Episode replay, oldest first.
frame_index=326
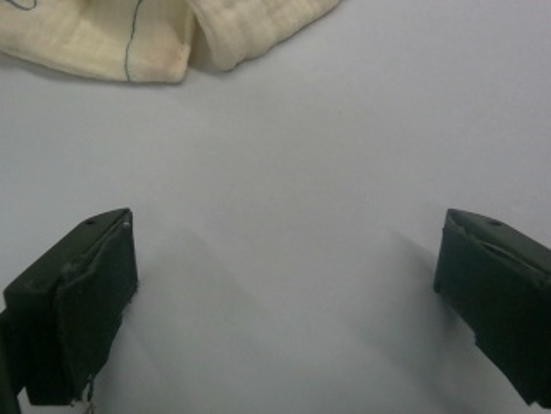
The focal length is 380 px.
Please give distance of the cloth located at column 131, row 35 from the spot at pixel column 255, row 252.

around 10.5cm

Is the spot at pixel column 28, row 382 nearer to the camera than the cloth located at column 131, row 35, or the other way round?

the spot at pixel column 28, row 382

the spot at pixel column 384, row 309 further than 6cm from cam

yes

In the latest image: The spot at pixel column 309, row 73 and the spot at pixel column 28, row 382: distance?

around 13.5cm

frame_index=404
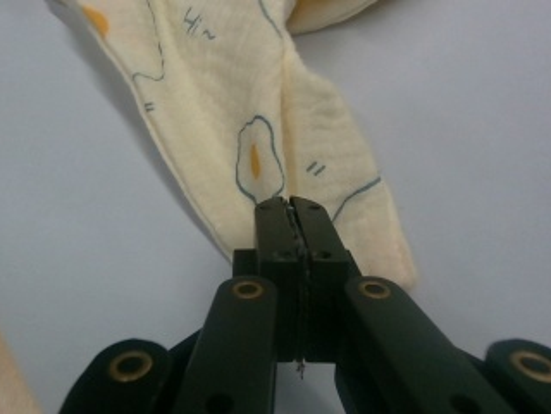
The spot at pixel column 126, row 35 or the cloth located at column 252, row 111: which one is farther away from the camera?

the spot at pixel column 126, row 35

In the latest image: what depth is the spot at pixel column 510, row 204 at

around 12.9cm

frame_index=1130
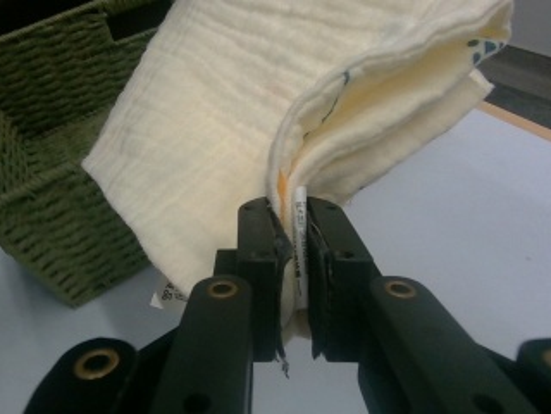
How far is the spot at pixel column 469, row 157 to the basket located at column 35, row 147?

around 46.0cm

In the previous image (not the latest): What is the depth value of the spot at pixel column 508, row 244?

around 12.3cm

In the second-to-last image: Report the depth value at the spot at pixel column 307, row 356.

around 8.0cm

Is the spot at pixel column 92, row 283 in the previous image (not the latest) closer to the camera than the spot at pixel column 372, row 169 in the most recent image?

yes

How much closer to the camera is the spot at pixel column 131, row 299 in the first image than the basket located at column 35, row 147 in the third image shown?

32.3cm

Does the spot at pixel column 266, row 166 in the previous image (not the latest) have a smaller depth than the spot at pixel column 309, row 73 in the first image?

yes

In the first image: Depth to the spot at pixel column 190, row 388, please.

around 9.9cm

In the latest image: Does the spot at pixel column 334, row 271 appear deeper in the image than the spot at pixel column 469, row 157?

no

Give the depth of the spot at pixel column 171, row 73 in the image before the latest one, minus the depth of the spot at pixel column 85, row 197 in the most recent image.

-7.1cm

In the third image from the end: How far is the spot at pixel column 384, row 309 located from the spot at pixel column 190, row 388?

around 6.0cm

